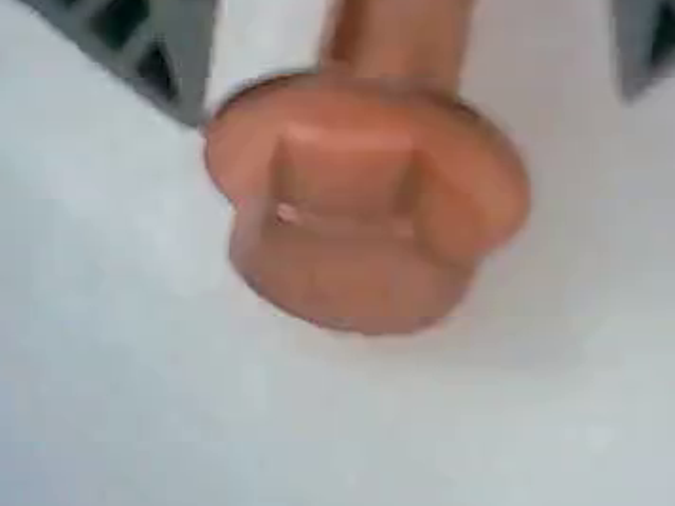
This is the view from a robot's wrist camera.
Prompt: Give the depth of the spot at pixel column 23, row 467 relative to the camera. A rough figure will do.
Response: Roughly 0.17 m

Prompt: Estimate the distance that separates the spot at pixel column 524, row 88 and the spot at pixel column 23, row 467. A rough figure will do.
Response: Roughly 0.12 m

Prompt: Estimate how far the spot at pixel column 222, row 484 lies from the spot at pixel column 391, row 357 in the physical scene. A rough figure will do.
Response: Roughly 0.04 m

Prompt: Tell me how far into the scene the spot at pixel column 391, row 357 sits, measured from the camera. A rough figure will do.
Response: Roughly 0.16 m

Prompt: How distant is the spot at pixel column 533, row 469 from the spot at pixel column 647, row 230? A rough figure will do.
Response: Roughly 0.05 m

